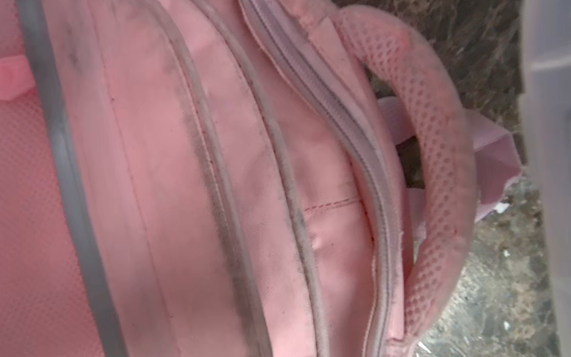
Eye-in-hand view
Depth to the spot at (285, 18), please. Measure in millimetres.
142 millimetres
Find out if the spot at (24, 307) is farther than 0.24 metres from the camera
no
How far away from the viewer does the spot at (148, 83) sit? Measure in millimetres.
122 millimetres
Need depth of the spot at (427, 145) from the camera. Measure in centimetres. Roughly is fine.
14 centimetres
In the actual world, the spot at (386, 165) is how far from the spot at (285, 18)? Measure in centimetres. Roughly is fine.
7 centimetres
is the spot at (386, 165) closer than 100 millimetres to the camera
no
